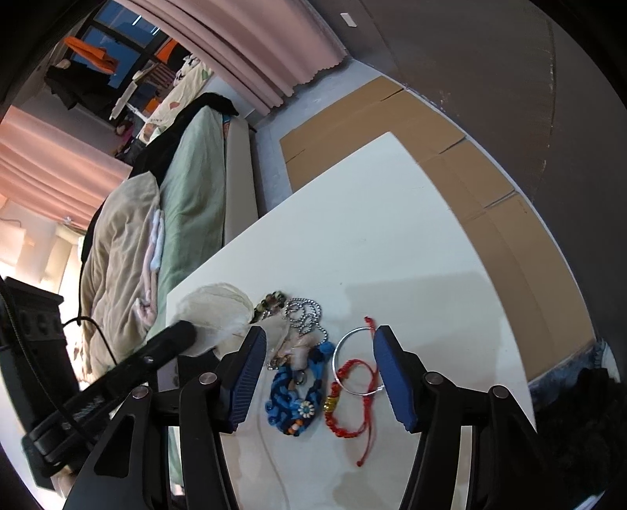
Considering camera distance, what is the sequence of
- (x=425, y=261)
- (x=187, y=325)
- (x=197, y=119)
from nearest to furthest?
1. (x=187, y=325)
2. (x=425, y=261)
3. (x=197, y=119)

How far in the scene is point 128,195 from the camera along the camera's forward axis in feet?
1.849

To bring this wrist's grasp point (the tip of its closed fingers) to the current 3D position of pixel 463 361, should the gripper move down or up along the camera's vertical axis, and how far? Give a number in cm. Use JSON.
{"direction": "down", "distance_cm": 2.1}

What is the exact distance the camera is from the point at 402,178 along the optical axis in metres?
0.190

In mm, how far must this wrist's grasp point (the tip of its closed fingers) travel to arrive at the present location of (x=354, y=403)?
74

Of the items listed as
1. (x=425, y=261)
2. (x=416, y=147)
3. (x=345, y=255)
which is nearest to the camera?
(x=425, y=261)

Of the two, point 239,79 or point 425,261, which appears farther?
point 239,79

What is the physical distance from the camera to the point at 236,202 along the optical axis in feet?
2.579

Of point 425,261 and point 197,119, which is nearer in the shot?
point 425,261

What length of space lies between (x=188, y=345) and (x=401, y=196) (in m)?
0.196

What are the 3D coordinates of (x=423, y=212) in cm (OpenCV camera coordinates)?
(8.3, -4.5, 17.0)

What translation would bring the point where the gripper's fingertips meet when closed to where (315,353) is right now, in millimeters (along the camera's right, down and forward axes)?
(-2, 28, 52)

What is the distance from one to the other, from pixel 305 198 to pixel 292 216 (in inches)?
0.92

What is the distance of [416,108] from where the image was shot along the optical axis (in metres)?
0.747

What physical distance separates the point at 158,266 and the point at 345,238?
468 millimetres

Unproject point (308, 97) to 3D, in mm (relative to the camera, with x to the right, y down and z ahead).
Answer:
(-47, -1055, 1211)

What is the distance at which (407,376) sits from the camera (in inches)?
3.03

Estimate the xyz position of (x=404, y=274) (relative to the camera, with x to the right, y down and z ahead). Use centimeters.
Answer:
(6.4, 0.3, 16.8)

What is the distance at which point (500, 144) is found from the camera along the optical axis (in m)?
0.447

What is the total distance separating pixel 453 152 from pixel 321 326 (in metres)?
0.742

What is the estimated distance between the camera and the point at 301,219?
245 mm

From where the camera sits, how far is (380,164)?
207 millimetres

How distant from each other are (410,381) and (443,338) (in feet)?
0.267

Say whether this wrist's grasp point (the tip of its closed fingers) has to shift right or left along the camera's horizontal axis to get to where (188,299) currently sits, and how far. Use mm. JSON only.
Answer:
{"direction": "left", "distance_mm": 88}

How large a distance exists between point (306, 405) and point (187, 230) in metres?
0.525

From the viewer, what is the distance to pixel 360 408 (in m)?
0.154

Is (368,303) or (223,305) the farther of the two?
(368,303)
